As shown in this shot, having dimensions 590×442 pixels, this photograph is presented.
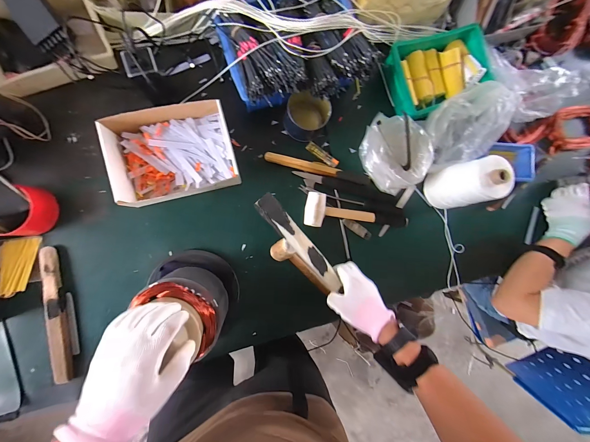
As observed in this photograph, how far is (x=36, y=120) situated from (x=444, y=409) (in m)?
0.932

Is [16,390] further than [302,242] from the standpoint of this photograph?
Yes

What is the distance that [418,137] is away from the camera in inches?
22.57

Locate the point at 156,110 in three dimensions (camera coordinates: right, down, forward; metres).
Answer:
(-0.290, -0.233, 0.526)

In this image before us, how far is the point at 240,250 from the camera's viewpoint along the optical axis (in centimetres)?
59.9

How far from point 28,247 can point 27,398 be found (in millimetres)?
321

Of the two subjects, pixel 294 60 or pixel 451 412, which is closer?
pixel 451 412

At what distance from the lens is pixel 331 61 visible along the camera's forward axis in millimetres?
533

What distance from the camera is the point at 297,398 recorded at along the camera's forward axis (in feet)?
1.506

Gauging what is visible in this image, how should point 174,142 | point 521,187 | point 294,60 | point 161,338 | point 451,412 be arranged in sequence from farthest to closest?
point 521,187 → point 174,142 → point 294,60 → point 451,412 → point 161,338

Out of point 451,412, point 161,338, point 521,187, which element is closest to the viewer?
point 161,338

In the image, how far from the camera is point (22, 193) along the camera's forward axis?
0.479m

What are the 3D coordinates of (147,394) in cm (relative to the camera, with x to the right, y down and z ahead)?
(-16.9, 19.8, 28.7)

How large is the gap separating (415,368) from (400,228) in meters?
0.345

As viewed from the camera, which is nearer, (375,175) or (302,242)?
(302,242)

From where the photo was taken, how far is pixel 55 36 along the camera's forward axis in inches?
19.16

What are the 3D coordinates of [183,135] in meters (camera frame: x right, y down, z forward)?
(-0.245, -0.189, 0.554)

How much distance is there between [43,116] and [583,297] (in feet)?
4.090

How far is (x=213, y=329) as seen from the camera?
421 mm

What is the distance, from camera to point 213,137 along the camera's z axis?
56.9cm

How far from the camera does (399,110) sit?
63.5cm

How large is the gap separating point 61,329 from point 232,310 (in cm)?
35.1

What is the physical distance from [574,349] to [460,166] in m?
0.668
